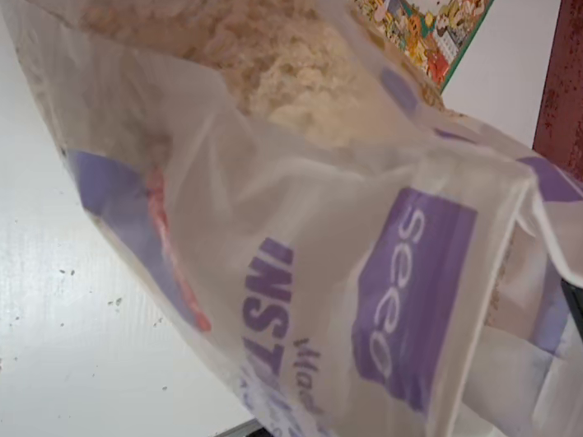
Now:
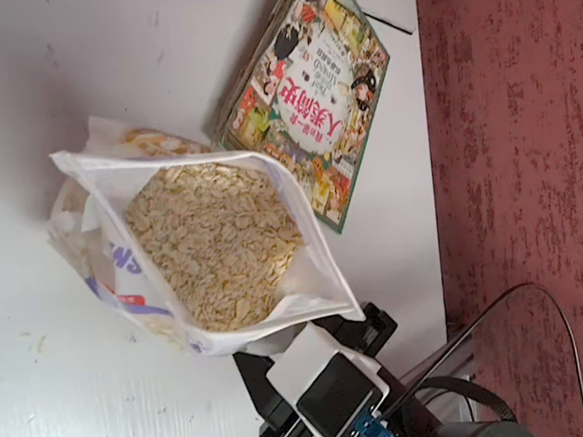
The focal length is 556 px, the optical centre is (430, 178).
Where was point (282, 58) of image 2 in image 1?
out of view
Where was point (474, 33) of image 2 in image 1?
out of view
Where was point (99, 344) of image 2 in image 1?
[30, 176]
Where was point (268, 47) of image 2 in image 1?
out of view
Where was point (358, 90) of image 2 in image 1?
out of view
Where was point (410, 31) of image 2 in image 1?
out of view
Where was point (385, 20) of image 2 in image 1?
out of view
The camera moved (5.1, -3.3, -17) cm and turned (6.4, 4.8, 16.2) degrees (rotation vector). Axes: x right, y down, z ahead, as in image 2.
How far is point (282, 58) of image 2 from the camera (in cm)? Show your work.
Match in image 1: out of view, so can't triangulate
Depth ≈ 52.8 cm
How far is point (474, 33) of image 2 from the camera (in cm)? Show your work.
Match in image 1: out of view, so can't triangulate
Depth ≈ 80.3 cm
